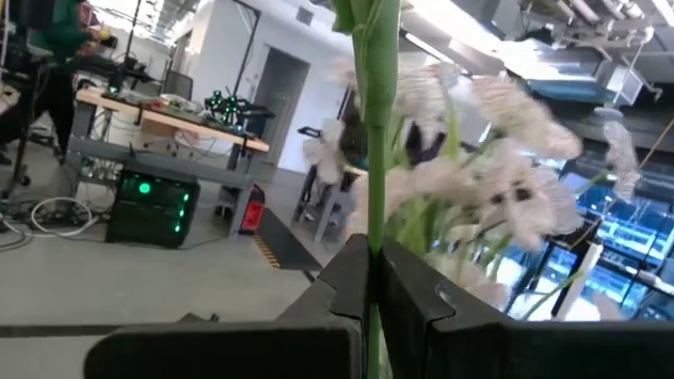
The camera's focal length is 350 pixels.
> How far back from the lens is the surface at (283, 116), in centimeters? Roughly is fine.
About 503 centimeters.
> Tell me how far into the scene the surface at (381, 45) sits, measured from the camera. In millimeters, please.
About 81 millimeters.
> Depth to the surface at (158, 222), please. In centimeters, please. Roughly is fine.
About 249 centimeters.
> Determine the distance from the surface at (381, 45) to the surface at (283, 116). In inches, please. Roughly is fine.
About 201 inches.
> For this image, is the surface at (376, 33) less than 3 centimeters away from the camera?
Nope.
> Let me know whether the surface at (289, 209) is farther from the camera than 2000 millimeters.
Yep.
